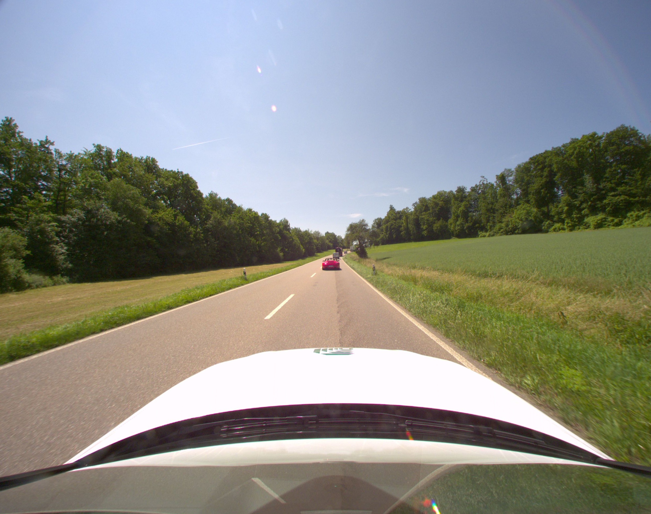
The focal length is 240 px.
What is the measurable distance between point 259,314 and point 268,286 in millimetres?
6575

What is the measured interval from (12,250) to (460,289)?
123 feet

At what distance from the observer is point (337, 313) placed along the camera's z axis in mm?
6483

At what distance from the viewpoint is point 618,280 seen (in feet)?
31.8

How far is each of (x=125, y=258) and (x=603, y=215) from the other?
130 meters

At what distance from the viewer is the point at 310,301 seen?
8.29 meters

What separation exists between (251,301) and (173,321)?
8.47 ft

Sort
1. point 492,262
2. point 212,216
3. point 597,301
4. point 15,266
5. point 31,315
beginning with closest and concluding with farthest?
point 597,301 → point 31,315 → point 492,262 → point 15,266 → point 212,216

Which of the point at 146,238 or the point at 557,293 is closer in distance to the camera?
the point at 557,293

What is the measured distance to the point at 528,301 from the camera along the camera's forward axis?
22.9 feet

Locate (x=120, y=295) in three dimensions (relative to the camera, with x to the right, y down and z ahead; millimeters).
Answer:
(-14278, 2664, 16591)

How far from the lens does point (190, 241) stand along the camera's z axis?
184ft

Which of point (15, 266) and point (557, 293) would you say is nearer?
point (557, 293)

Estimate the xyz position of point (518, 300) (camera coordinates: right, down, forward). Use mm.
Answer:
(6035, 1408, 7797)

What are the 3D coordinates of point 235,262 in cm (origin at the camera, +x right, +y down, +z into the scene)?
(-2781, 208, 7206)

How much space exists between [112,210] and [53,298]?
34.6 meters

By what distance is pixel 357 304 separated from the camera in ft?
24.9

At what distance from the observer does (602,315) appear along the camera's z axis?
4911 mm

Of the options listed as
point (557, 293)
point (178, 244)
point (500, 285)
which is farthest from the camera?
point (178, 244)

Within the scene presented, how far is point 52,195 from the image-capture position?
43.5m

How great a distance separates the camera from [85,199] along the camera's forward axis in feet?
129

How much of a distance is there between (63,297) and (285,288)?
59.1 feet

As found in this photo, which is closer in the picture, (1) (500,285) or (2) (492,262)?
(1) (500,285)
